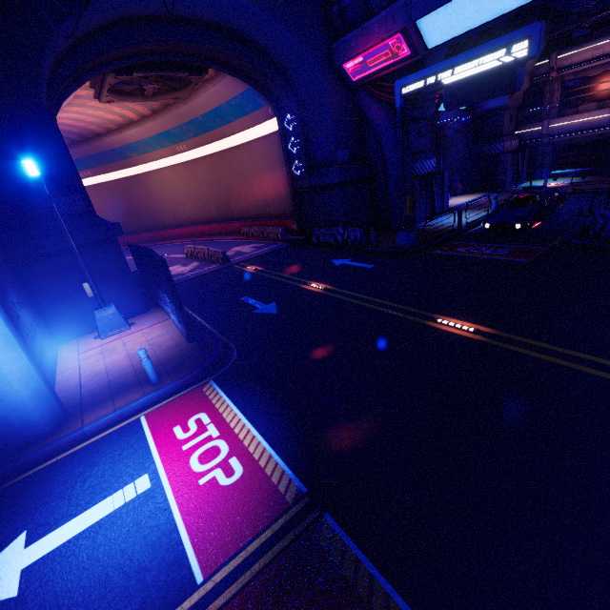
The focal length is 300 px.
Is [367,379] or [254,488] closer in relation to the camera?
[254,488]

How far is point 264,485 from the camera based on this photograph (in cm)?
512

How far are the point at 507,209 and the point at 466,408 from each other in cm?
1320

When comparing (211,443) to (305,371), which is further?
(305,371)

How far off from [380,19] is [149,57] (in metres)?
11.7

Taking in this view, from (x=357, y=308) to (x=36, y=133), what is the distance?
12795mm

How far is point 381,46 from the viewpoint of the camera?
14.6 metres

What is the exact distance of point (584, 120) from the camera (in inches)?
934

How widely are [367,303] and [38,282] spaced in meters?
12.1

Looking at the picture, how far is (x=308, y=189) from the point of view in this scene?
20859mm

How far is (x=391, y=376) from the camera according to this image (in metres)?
7.05

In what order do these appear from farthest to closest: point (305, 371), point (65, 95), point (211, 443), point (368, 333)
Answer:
point (65, 95), point (368, 333), point (305, 371), point (211, 443)

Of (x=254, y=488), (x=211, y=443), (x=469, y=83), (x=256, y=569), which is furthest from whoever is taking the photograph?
(x=469, y=83)

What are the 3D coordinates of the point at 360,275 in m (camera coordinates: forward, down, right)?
(13.59, -1.30, 2.49)

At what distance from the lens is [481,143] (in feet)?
88.3

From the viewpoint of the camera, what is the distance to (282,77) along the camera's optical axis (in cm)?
1803

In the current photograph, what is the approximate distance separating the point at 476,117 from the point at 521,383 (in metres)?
30.9

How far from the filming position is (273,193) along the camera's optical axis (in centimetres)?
2584

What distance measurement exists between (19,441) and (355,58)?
66.8ft

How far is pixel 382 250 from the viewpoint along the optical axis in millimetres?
16016

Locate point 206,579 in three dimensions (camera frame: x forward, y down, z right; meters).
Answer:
(4.04, 3.63, -1.31)

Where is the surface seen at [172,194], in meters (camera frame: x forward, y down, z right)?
(34.00, -12.27, -14.72)

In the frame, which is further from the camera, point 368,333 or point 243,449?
point 368,333
